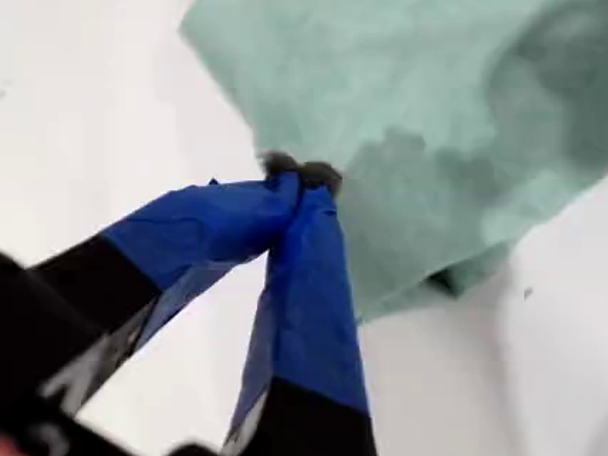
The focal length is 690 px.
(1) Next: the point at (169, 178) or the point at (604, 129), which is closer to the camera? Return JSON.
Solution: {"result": "point at (604, 129)"}
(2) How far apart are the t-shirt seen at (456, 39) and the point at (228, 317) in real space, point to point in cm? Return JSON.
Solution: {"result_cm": 15.8}
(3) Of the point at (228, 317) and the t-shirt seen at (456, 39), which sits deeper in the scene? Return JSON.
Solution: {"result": "point at (228, 317)"}
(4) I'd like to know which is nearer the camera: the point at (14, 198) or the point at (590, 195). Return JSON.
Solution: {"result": "point at (590, 195)"}
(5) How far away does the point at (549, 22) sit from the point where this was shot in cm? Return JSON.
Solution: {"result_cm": 26.1}
